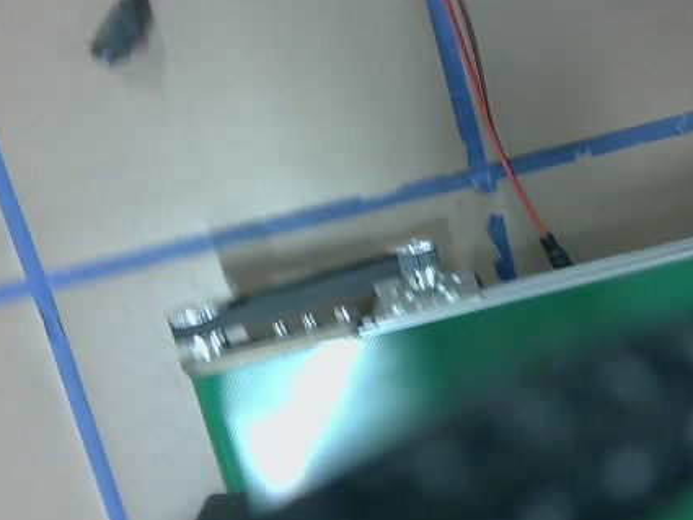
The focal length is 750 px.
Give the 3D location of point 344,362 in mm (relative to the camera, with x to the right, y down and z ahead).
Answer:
(0, 45, 336)

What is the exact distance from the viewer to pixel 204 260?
41.0cm

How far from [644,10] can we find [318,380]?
24.2cm

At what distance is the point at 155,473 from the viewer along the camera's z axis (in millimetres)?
441

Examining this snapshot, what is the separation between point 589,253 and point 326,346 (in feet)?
0.508

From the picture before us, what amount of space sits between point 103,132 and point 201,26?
0.075m

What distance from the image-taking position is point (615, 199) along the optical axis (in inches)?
15.14

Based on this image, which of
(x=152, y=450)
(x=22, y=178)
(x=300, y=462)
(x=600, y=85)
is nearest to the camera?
(x=300, y=462)

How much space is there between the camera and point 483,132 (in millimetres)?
382

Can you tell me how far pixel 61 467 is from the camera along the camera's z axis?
0.445 metres

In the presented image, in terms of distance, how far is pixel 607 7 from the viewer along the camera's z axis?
364mm

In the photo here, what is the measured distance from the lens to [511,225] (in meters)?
0.392

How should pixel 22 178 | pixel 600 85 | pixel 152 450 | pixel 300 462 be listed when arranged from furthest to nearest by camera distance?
pixel 152 450
pixel 22 178
pixel 600 85
pixel 300 462

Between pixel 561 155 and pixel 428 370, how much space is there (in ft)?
0.448

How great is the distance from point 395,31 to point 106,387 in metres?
0.248

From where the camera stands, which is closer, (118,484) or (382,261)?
(382,261)

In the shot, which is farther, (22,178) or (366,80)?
(22,178)

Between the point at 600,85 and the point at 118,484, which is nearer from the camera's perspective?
the point at 600,85

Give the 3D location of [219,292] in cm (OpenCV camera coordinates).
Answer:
(-6.8, 1.7, 41.4)

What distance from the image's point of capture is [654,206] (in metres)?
0.384

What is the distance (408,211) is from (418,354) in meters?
0.092

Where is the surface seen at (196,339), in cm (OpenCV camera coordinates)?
(-6.6, 3.5, 34.2)

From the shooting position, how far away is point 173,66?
1.274 ft
